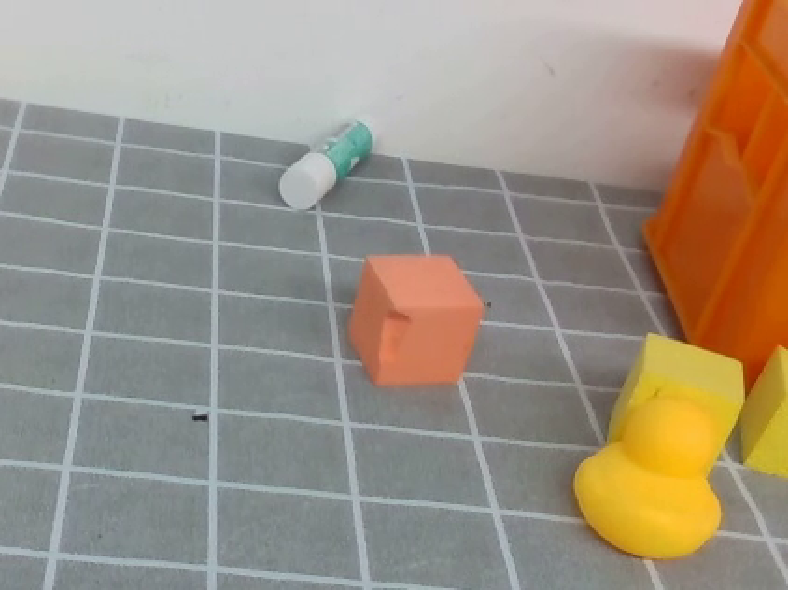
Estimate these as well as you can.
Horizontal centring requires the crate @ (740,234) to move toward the left.
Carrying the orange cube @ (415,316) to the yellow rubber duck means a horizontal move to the right in the frame.
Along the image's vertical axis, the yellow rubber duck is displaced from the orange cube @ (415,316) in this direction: down.
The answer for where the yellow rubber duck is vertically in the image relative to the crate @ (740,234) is down.
